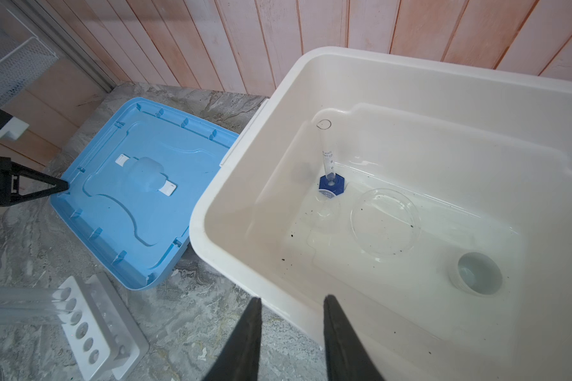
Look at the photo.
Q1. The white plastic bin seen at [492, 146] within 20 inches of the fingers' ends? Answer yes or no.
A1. Yes.

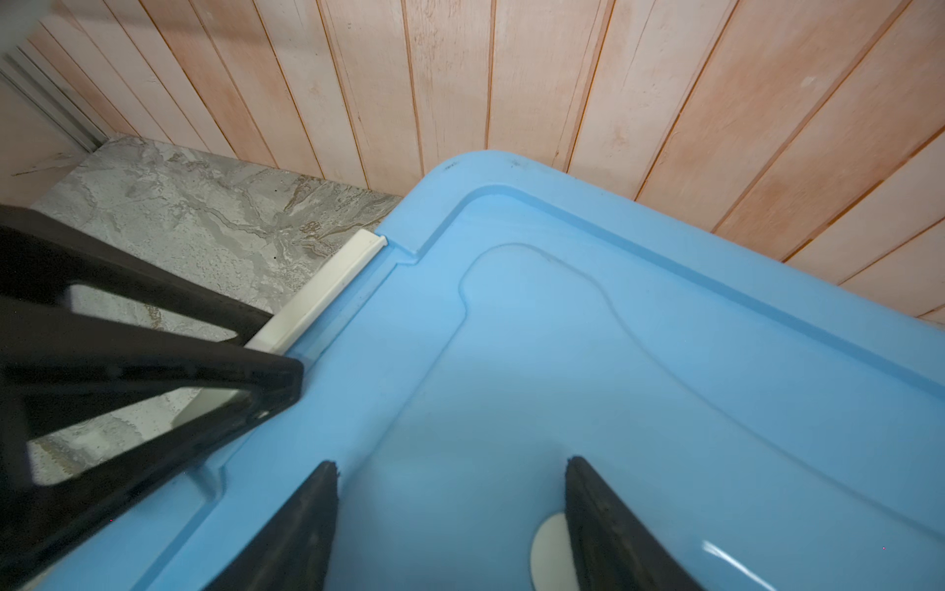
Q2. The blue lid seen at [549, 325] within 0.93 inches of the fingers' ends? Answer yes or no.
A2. No.

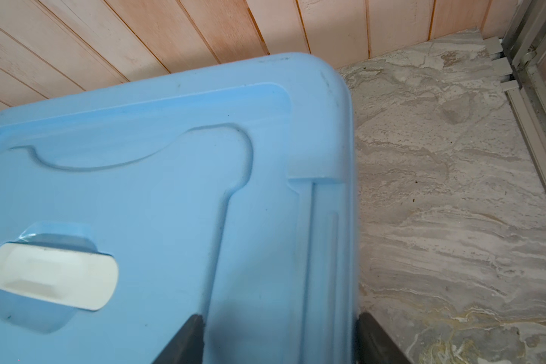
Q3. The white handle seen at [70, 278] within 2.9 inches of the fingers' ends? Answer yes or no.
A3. No.

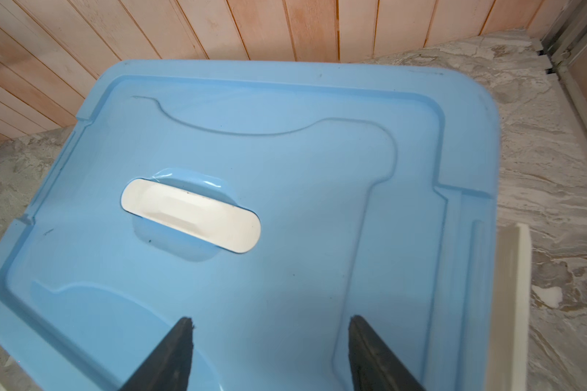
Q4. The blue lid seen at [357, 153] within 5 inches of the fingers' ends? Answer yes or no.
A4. Yes.

